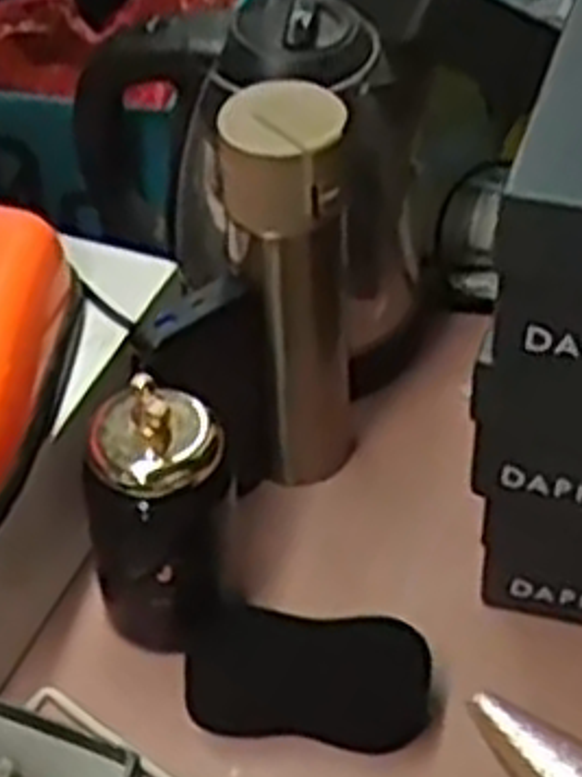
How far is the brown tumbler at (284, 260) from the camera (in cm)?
79.5
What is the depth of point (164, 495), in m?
0.703
